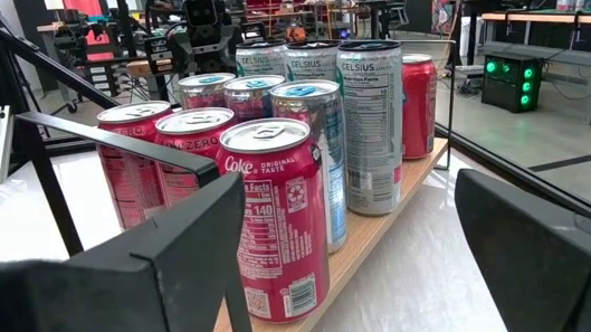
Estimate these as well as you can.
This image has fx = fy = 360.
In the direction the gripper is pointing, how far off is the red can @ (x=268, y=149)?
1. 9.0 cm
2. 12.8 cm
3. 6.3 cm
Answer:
1
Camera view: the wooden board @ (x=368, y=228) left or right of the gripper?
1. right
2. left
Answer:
1
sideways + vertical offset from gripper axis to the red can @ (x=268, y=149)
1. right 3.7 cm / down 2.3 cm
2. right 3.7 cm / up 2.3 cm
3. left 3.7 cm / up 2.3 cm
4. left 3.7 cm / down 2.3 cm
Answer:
4
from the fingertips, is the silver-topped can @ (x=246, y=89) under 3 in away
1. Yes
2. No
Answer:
2
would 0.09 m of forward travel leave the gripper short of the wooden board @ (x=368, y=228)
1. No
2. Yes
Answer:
2
